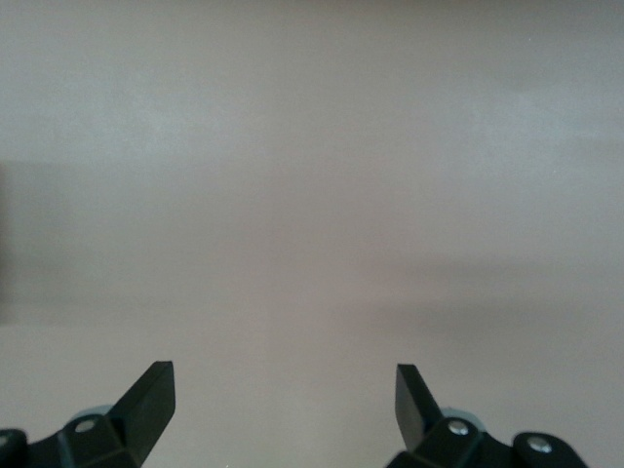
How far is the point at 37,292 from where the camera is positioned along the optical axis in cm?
58.1

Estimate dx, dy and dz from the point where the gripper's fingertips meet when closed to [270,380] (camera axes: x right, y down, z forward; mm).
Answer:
(-60, 175, 445)

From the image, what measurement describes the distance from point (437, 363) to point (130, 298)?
49.8cm

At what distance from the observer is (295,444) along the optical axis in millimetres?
628

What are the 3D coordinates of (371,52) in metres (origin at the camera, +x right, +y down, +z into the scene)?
(0.081, -0.260, 0.532)

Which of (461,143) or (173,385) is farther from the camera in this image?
(461,143)

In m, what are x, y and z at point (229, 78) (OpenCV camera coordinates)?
(-0.121, -0.224, 0.535)

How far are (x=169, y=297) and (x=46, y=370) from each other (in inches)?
9.39

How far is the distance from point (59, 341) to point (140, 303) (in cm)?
14.8

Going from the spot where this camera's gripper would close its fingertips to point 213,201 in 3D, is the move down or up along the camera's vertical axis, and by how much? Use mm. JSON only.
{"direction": "up", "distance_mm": 111}

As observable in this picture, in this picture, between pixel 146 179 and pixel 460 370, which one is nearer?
pixel 146 179

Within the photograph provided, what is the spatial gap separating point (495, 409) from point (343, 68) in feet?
1.952

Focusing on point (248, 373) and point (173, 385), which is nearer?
point (173, 385)

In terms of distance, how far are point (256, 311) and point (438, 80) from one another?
17.22 inches

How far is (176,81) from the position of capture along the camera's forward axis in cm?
53.5

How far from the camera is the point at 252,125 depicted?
0.546m

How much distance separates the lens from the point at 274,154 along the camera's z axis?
55.3cm

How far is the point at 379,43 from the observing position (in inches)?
20.89

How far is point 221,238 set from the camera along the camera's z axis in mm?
571

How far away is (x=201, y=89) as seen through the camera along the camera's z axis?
537mm

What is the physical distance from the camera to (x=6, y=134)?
543mm

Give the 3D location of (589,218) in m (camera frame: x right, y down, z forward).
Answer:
(0.422, -0.026, 0.574)

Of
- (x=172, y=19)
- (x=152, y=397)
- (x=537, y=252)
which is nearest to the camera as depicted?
(x=152, y=397)

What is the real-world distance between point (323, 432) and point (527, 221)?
47.1 cm

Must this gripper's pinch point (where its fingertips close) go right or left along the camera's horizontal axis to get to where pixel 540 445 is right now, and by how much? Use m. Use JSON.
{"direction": "right", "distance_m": 0.068}

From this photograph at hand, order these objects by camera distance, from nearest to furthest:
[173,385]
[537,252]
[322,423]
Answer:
[173,385], [537,252], [322,423]

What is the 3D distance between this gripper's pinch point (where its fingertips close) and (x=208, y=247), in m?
0.438
